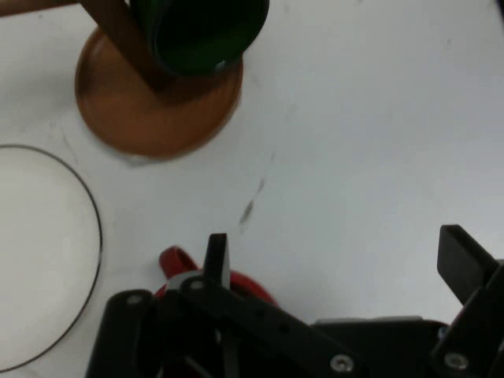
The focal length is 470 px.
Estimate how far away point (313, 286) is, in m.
0.368
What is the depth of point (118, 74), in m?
0.418
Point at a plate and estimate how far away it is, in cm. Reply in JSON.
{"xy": [39, 260], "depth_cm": 39.7}
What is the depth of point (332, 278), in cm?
36.7
